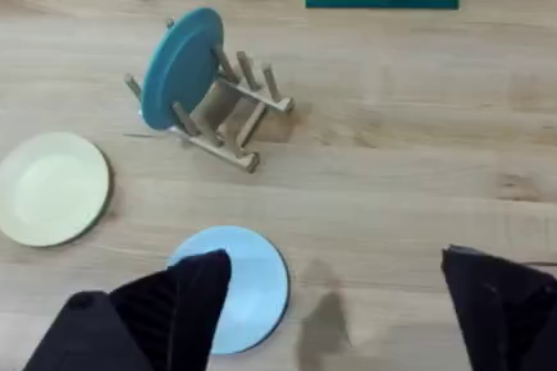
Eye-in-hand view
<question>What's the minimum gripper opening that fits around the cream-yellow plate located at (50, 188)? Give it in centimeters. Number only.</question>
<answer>11.7</answer>
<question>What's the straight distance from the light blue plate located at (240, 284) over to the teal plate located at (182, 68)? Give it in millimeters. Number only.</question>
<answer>190</answer>
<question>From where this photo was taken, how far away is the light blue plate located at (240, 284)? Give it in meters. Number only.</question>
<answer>0.419</answer>
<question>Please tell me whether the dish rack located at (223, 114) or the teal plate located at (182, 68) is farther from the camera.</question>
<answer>dish rack</answer>
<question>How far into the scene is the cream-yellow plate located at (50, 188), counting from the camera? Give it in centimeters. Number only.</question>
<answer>45.7</answer>
